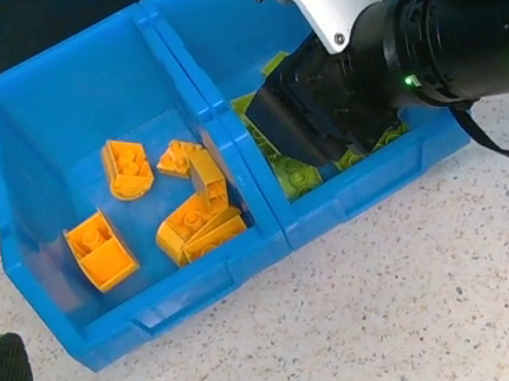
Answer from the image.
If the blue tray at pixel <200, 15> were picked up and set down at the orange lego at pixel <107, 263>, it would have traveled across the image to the left.
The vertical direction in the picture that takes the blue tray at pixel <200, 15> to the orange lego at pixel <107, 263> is down.
